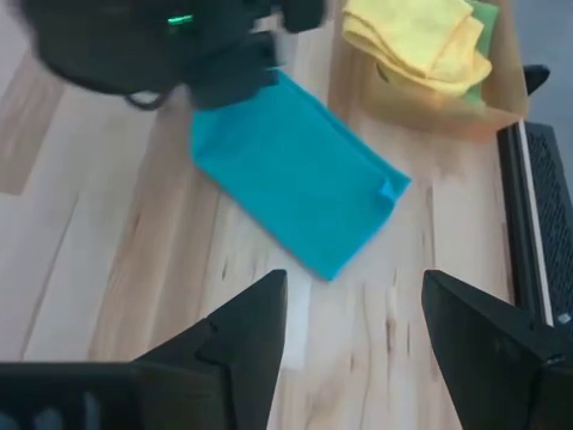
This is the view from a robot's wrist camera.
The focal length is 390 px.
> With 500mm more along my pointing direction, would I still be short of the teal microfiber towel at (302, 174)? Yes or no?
no
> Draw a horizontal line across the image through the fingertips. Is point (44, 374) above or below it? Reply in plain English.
In the image, point (44, 374) is below the fingertips.
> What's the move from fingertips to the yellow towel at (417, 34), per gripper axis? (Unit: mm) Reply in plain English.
95mm to the right, 95mm up and 366mm forward, relative to the hand.
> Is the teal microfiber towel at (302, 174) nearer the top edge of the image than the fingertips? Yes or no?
Yes.
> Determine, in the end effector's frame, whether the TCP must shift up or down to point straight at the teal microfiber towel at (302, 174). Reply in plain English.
To aim directly at the teal microfiber towel at (302, 174), the end effector must shift, in its own frame, down.
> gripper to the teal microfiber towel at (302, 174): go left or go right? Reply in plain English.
Left, no doubt.
